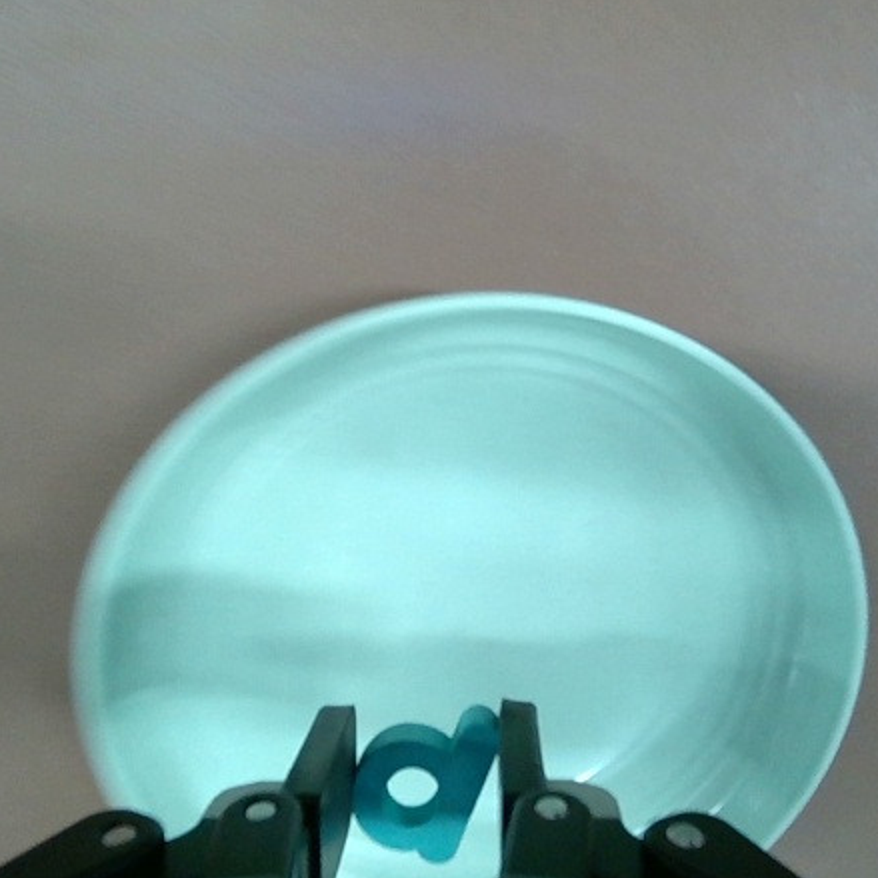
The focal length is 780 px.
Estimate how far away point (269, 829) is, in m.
0.112
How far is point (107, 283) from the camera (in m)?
0.184
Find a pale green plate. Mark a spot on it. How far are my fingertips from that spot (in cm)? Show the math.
Where the fingertips would meet: at (430, 753), depth: about 16.4 cm
Pale green plate: at (451, 503), depth: about 20.3 cm
Forward = object depth - fingertip depth = 20.3 - 16.4 = 3.9 cm
Right of the fingertips: about 0.3 cm
Down from the fingertips: about -5.1 cm
Distance = sqrt(forward^2 + right^2 + down^2) = sqrt(3.9^2 + 0.3^2 + (-5.1)^2) = 6.4 cm
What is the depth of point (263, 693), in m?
0.213
